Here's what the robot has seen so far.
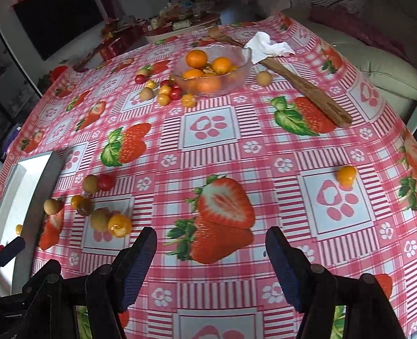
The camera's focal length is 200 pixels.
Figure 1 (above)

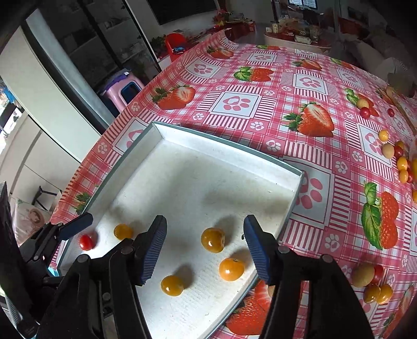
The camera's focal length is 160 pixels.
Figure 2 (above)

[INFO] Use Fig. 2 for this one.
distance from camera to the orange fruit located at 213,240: 5 in
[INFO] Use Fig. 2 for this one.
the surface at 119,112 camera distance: 45 in
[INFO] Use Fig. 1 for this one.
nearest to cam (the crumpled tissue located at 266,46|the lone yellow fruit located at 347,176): The lone yellow fruit
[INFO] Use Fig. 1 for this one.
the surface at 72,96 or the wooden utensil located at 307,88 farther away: The surface at 72,96
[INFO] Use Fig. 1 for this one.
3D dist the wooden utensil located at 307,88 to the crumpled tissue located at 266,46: 5 in
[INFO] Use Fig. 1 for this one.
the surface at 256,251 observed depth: 6 in
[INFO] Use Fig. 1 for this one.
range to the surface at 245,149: 8 in
